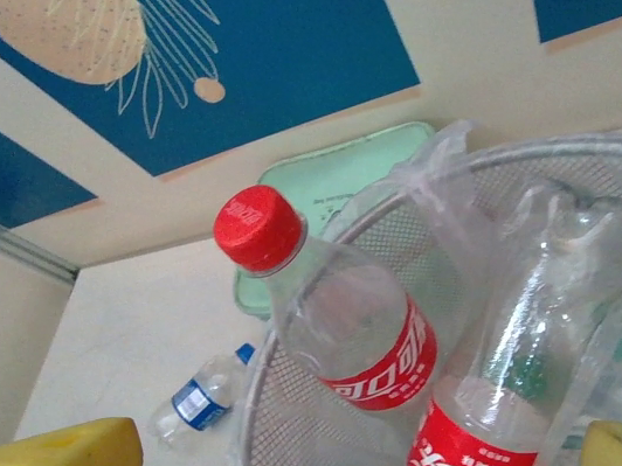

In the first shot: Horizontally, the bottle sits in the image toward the left.
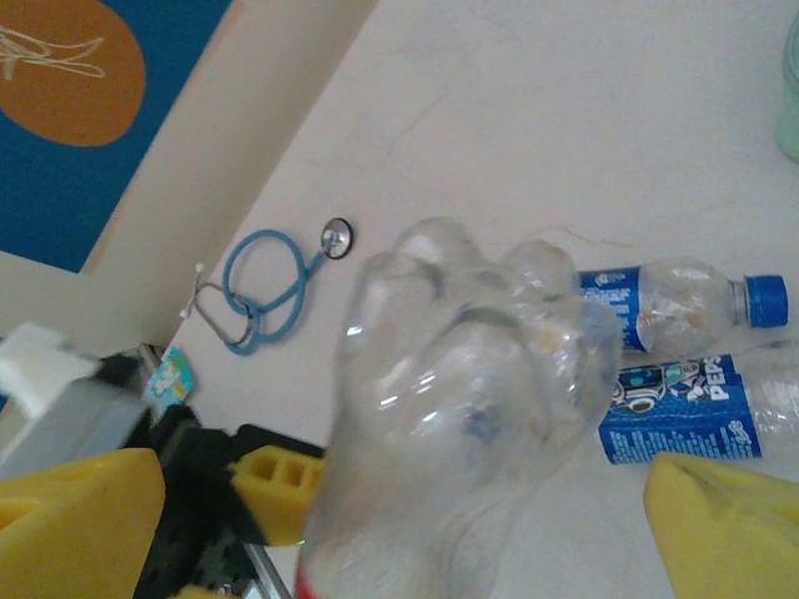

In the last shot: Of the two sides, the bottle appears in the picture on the right.
